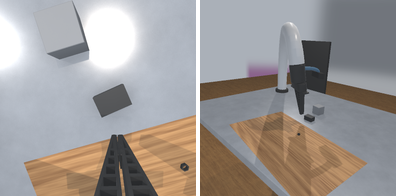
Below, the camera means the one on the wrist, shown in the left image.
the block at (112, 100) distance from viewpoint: 6.9 in
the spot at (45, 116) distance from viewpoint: 8.0 in
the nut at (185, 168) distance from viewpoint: 7.8 in
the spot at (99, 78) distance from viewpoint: 7.6 in
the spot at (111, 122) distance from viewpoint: 7.8 in
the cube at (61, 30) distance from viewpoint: 5.9 in
